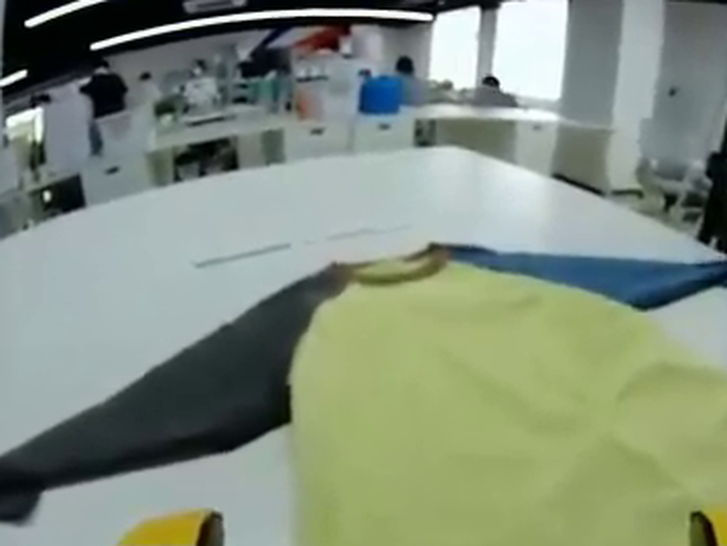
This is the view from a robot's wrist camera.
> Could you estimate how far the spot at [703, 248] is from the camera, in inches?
about 21.3 in
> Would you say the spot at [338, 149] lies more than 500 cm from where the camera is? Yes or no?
no
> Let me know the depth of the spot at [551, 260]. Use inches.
about 18.9 in
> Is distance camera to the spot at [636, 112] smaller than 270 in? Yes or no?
yes
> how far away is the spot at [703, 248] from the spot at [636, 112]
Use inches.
about 147.3 in
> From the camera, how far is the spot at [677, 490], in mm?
about 180 mm
